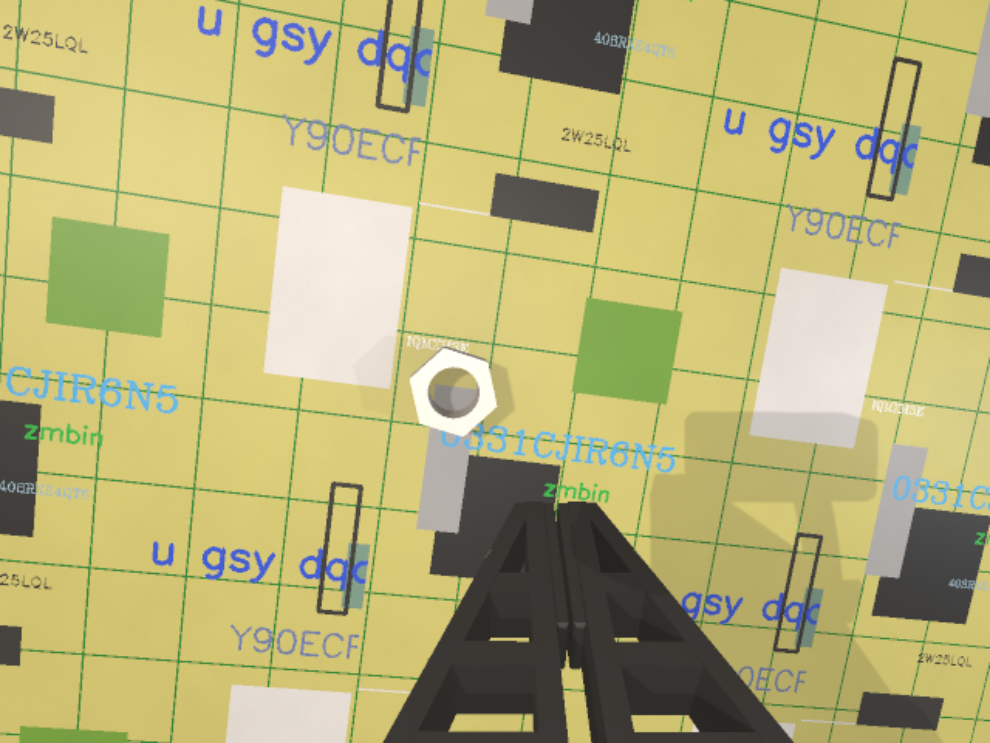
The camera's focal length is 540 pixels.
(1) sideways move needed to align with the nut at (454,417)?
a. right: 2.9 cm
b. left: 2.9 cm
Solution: b.
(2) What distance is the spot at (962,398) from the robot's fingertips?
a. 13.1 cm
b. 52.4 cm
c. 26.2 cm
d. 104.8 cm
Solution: c.
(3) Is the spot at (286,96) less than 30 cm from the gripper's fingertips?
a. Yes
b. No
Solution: a.
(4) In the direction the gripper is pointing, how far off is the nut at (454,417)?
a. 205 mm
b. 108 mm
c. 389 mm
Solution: b.
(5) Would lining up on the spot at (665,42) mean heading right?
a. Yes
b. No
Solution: a.
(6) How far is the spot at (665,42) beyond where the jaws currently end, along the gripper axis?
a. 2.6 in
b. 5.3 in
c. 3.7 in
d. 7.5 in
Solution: d.
